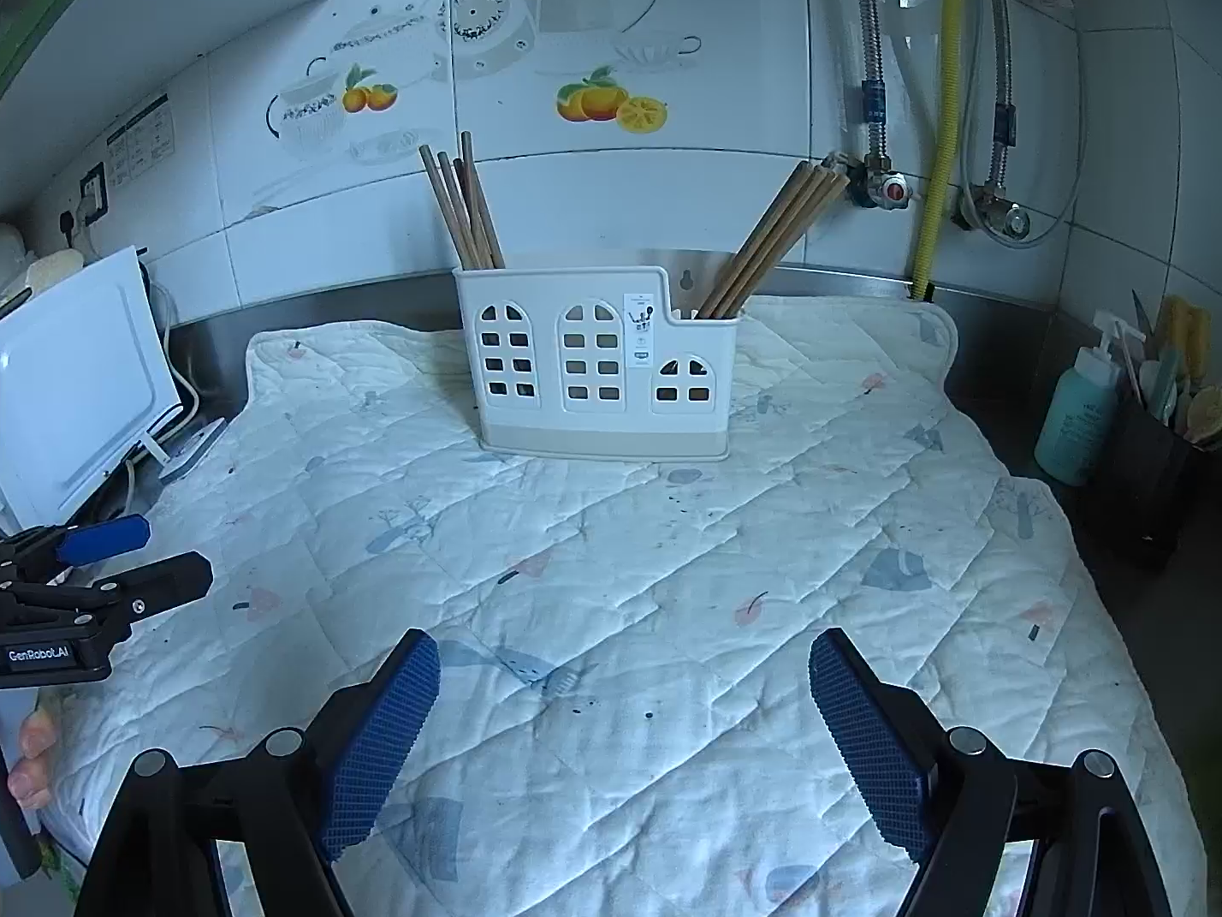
Planning a pinch grasp: is the white utensil holder narrower than the 12 inches finger gap? Return a boolean.
Answer: True
